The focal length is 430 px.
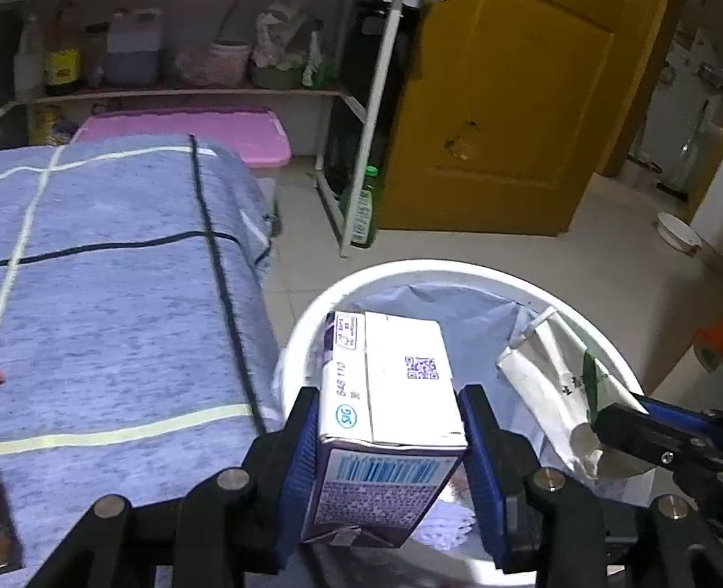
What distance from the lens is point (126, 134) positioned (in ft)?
2.813

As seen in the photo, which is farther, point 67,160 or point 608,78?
point 608,78

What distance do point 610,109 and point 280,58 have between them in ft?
3.605

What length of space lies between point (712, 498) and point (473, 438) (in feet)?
0.298

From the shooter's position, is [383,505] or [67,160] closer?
[383,505]

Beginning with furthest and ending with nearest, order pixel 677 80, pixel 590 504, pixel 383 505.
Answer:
pixel 677 80
pixel 383 505
pixel 590 504

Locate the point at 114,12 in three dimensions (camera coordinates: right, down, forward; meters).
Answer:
(-0.676, -0.740, 0.814)

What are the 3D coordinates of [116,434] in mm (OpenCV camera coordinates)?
(-119, 67, 173)

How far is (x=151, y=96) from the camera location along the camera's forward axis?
986 mm

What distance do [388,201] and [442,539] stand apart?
108.9 cm

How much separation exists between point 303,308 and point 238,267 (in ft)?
2.421

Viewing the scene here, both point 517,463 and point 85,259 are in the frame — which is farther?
point 85,259

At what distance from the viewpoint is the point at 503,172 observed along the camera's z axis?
128.3cm

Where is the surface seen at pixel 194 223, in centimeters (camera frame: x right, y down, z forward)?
(-12.9, -5.3, 30.9)

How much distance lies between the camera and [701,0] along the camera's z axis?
170.3 cm

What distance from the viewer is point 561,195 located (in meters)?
1.412

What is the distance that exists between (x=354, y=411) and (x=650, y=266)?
1950 mm

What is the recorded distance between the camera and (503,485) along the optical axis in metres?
0.076

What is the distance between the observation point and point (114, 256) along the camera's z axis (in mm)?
265

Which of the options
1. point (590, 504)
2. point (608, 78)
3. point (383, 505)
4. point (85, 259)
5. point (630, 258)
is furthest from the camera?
point (630, 258)

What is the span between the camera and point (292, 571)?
0.145m

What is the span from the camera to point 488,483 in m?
0.079

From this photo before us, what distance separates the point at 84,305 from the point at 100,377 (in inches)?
2.35
